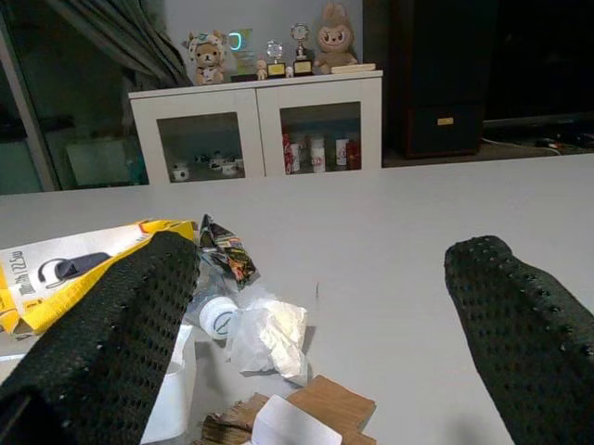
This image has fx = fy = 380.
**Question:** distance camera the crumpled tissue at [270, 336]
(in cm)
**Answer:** 24.2 cm

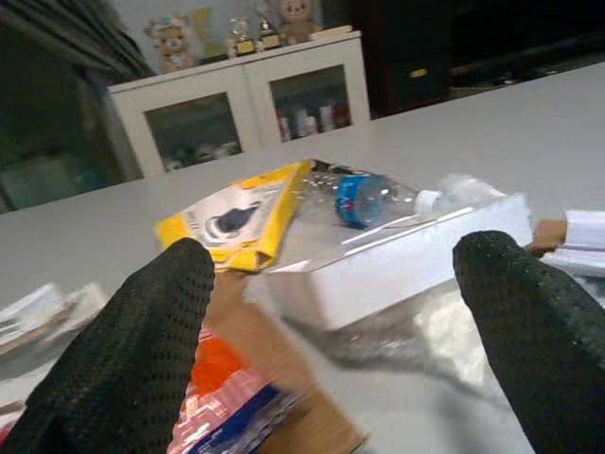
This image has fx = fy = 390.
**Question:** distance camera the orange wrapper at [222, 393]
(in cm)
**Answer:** 16.9 cm

